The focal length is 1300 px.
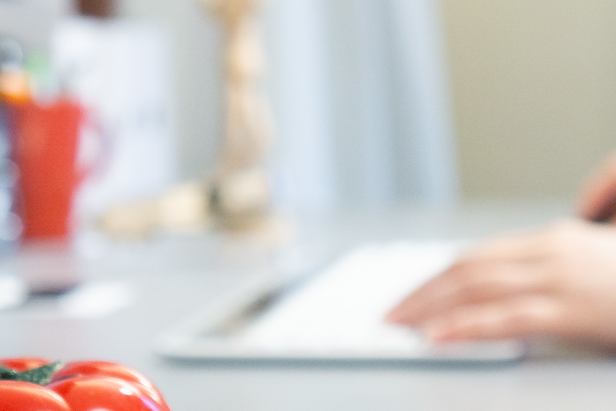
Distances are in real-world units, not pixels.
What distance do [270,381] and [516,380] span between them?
128mm

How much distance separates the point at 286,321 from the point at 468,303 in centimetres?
11

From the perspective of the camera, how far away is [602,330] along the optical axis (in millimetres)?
710

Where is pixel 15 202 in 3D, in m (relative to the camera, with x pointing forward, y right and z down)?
(1.21, -0.27, 0.00)

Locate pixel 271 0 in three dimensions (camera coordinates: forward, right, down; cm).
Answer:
(220, -6, -34)

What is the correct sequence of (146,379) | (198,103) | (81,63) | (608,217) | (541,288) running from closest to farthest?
(146,379) → (541,288) → (608,217) → (81,63) → (198,103)

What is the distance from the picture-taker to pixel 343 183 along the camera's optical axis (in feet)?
7.64

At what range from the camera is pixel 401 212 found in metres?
1.61

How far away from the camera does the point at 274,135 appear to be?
2080 mm

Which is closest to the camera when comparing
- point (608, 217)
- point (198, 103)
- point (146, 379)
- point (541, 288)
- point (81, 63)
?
point (146, 379)

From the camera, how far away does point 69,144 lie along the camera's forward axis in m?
1.21

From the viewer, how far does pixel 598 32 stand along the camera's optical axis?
9.09 feet

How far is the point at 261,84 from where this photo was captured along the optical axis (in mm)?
2143

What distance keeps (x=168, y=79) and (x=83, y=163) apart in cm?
73

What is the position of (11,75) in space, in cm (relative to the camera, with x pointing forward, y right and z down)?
(123, -27, -12)

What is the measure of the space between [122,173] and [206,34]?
2.11ft

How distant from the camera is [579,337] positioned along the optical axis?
715mm

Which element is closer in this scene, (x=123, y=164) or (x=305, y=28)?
(x=123, y=164)

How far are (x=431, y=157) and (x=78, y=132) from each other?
123 centimetres

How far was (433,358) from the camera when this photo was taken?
0.69m

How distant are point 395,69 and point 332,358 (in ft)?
5.61

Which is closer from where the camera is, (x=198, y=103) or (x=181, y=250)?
(x=181, y=250)

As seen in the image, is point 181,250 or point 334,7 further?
point 334,7
